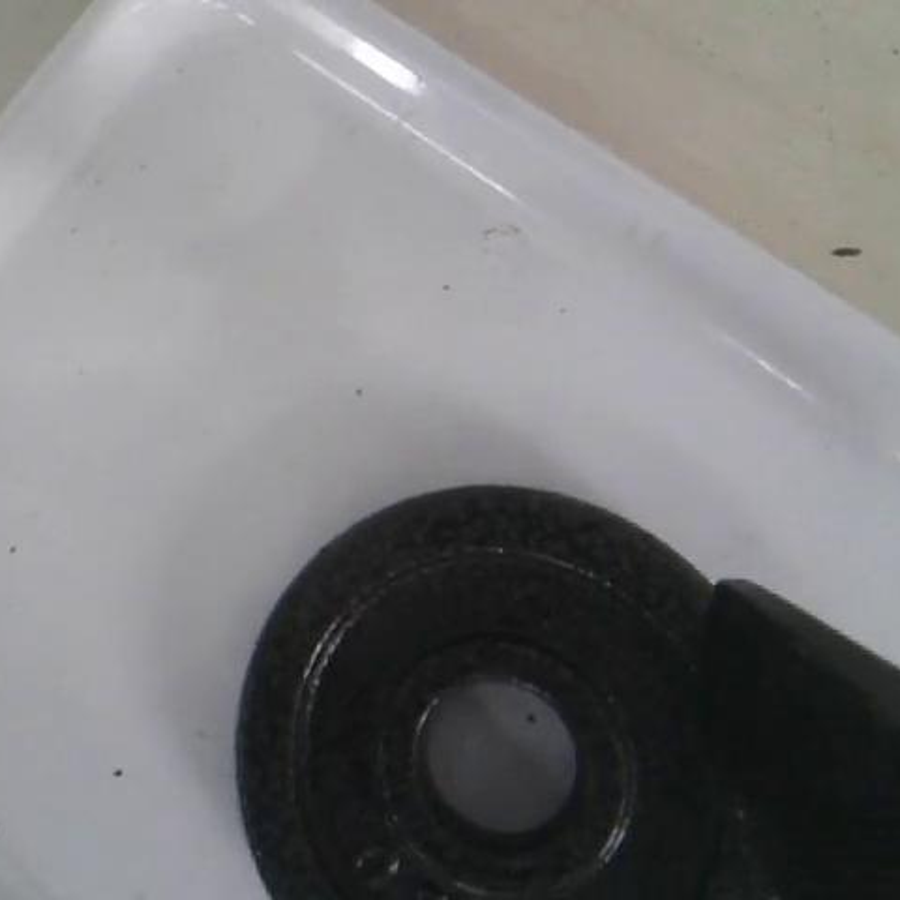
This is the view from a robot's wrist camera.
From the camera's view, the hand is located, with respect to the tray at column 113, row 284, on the right.
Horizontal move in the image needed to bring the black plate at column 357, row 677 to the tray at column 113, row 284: left.
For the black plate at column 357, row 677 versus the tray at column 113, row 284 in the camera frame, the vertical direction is down.
